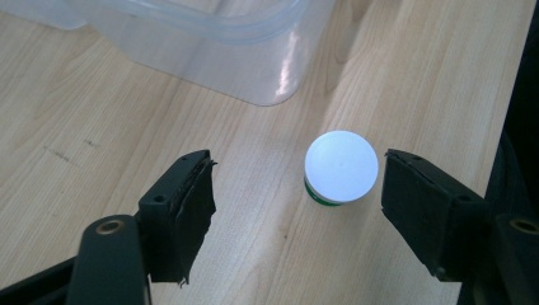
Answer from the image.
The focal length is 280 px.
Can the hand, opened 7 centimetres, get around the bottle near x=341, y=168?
yes
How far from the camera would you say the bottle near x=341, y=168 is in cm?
Close to 15.2 centimetres.
